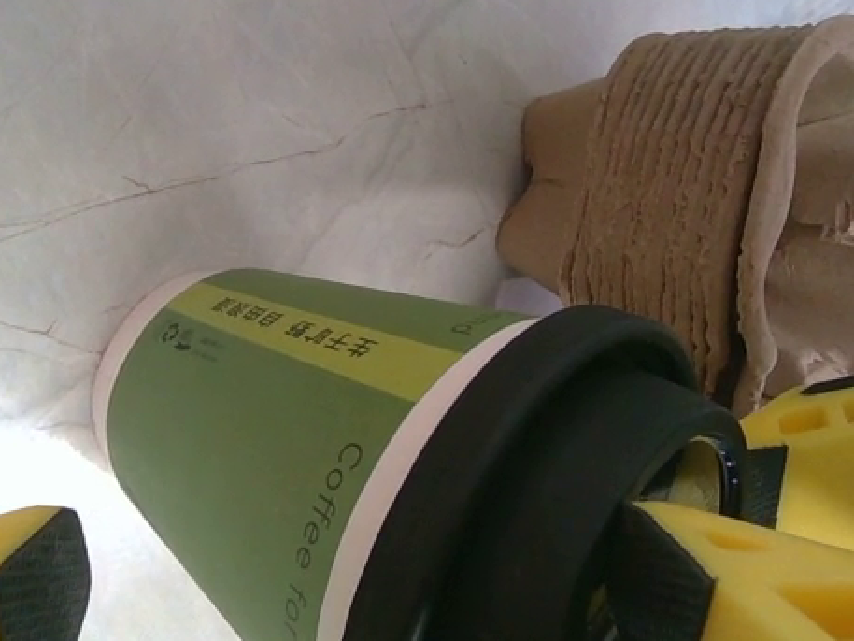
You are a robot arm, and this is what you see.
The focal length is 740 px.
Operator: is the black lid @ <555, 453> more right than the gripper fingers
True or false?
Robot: True
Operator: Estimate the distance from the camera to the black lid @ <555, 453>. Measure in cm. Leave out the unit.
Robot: 9.3
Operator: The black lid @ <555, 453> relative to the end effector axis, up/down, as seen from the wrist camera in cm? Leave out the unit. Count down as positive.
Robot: -1.0
